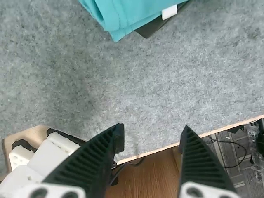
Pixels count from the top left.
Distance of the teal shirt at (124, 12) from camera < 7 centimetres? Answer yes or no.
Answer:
no
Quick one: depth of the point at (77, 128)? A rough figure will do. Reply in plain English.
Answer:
The point at (77, 128) sits 24 centimetres from the camera.
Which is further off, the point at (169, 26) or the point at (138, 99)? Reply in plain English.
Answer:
Out of the point at (169, 26) and the point at (138, 99), the one further from the camera is the point at (138, 99).
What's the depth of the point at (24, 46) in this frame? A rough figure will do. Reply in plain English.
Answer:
In this image, the depth of the point at (24, 46) is roughly 20 centimetres.
